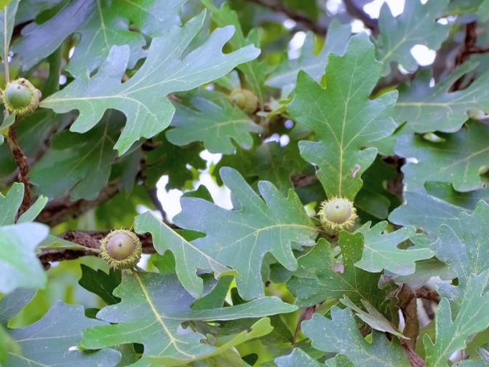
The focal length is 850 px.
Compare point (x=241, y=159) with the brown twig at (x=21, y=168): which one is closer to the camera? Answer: Point (x=241, y=159) and the brown twig at (x=21, y=168) differ in depth, and the closer of them is the brown twig at (x=21, y=168).
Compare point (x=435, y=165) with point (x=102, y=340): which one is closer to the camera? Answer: Point (x=435, y=165) and point (x=102, y=340) differ in depth, and the closer of them is point (x=102, y=340).
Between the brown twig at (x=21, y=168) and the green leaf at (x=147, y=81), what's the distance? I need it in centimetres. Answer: Taking depth into account, the brown twig at (x=21, y=168) and the green leaf at (x=147, y=81) are 9.9 centimeters apart.
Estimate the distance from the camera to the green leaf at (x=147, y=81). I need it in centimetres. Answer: Measured from the camera, the green leaf at (x=147, y=81) is 53.8 centimeters away.
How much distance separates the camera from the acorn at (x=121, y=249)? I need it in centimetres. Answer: The camera sees the acorn at (x=121, y=249) at a depth of 52.6 centimeters.
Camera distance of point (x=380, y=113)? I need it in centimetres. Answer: Point (x=380, y=113) is at a depth of 54.5 centimeters.
